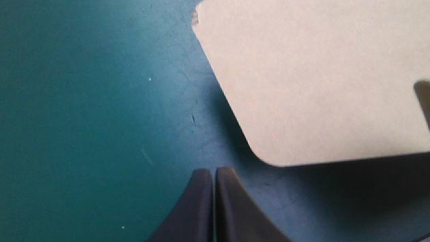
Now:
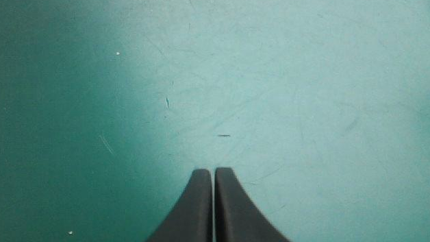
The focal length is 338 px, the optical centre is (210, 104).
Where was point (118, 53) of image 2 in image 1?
[150, 79]
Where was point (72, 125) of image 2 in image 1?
[118, 141]
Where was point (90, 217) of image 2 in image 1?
[138, 215]
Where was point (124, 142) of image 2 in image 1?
[160, 154]
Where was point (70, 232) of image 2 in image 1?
[124, 227]
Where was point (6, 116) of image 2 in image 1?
[65, 137]
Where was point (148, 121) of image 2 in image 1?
[178, 136]
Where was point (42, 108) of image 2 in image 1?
[93, 129]
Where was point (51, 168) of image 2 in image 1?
[105, 178]
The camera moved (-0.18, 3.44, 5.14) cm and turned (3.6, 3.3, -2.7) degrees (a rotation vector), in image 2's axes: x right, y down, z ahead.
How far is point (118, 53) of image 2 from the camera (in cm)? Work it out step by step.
Match in image 1: (150, 79)
Lens distortion: small
Without the rotation = (150, 79) rotated by (-3.6, -3.3, 2.7) degrees = (131, 97)
Parallax in y = 97 - 53 = 44 px
Pixels from centre = 97 - 104 = -7 px
Depth = (focal length * move down - pixels from centre * move ahead) / parallax = (338 * 3.44 - (-7) * 5.14) / 44 = (1162.72 - (-35.98)) / 44 = 1198.7 / 44 = 27.2 cm
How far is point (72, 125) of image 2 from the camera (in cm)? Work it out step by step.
Match in image 1: (118, 141)
Lens distortion: small
Without the rotation = (118, 141) rotated by (-3.6, -3.3, 2.7) degrees = (94, 159)
Parallax in y = 159 - 125 = 34 px
Pixels from centre = 159 - 104 = 55 px
Depth = (focal length * move down - pixels from centre * move ahead) / parallax = (338 * 3.44 - 55 * 5.14) / 34 = (1162.72 - 282.7) / 34 = 880.02 / 34 = 25.9 cm
